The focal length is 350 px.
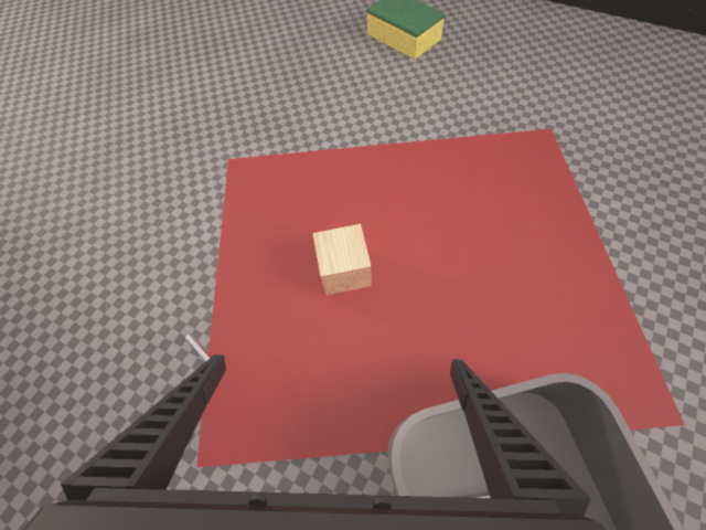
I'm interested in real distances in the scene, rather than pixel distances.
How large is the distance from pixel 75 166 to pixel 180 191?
0.140 metres

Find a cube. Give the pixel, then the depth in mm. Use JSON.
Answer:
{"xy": [342, 258], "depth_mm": 294}

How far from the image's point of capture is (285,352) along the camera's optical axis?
304 mm

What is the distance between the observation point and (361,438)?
0.892 feet

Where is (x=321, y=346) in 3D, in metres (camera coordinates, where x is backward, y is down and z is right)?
(-0.305, 0.070, -0.027)

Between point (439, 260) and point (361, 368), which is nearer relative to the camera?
point (361, 368)

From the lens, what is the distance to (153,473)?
11.4 cm

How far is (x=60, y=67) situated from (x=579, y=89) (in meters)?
0.691

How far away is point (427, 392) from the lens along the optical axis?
0.284 m

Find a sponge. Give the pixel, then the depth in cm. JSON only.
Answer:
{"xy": [405, 25], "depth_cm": 44.5}

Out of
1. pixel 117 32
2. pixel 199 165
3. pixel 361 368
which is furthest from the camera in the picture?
pixel 117 32

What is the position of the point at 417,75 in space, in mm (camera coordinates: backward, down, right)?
(-454, -242, 83)

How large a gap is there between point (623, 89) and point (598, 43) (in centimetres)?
9.0

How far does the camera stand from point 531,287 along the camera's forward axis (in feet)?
1.048

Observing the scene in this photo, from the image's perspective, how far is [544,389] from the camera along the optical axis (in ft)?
0.840

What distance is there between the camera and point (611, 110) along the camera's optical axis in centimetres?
41.1

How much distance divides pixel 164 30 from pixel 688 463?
76.4 cm

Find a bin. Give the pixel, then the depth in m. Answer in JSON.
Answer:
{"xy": [560, 428], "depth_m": 0.266}

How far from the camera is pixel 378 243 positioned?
13.66 inches

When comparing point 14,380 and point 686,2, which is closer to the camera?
point 14,380
